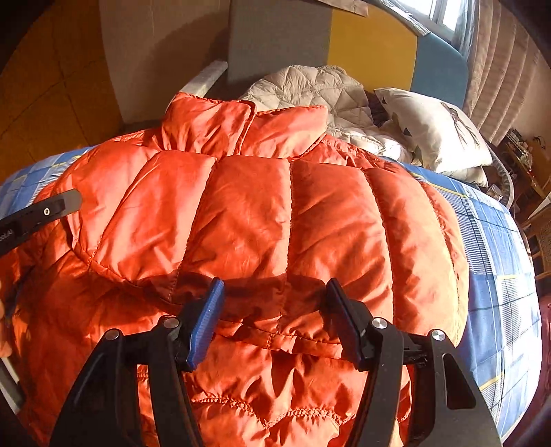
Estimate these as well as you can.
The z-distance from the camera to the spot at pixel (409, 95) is 46 cm.
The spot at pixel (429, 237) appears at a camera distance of 13 cm.
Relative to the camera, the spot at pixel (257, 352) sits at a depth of 11 cm.
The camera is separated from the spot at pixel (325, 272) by 12 cm.
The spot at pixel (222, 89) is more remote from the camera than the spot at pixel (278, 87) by 17 cm.
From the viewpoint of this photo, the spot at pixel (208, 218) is 14 cm away.
